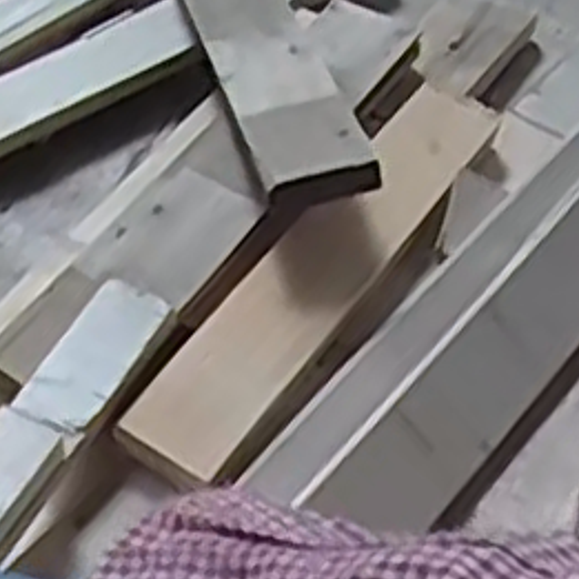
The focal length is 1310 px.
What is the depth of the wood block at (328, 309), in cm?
63.8
